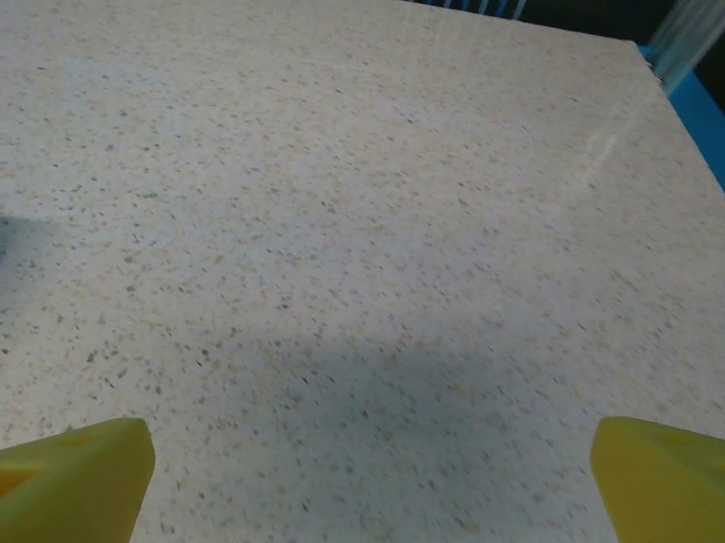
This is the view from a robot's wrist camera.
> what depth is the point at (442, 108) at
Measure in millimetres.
about 335 millimetres
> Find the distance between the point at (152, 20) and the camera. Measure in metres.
about 0.340 metres
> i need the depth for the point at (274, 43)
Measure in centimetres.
about 34.8 centimetres
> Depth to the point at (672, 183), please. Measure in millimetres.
about 328 millimetres
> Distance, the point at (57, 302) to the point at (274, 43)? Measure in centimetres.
about 25.4 centimetres
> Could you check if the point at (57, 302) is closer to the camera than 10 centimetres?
no
